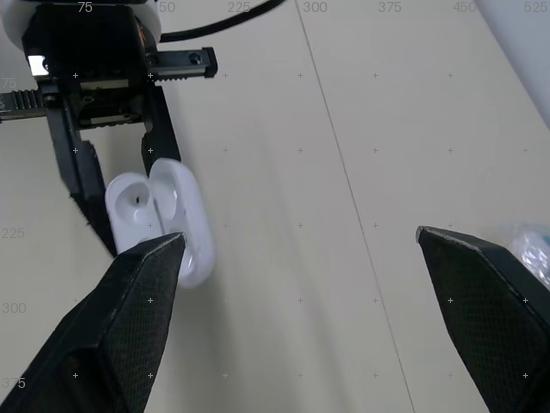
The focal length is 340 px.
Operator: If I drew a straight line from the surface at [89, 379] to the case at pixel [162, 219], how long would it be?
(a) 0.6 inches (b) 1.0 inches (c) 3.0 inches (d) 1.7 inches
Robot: c
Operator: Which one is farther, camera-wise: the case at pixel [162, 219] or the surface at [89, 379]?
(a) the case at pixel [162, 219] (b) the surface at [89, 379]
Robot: a
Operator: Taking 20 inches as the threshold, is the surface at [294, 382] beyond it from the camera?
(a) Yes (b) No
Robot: b
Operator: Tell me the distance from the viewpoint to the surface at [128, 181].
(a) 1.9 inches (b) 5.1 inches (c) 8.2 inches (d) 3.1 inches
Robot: b
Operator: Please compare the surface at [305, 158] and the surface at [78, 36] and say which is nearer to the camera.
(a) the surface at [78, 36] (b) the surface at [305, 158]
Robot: a
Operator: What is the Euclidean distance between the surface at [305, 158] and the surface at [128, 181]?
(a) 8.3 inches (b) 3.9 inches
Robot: a
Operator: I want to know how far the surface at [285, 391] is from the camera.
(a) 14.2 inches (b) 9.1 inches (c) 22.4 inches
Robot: b
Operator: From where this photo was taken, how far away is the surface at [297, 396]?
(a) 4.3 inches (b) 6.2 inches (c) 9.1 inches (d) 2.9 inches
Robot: c
